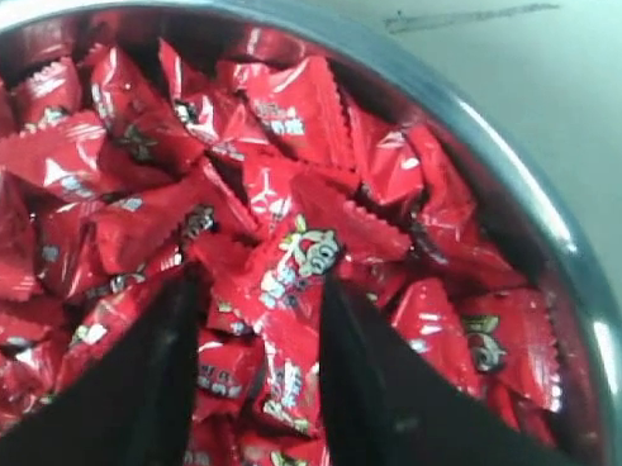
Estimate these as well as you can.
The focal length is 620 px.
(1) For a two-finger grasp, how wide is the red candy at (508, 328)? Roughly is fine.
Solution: 2 cm
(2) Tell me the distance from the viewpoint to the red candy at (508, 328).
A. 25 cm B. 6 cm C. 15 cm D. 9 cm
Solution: C
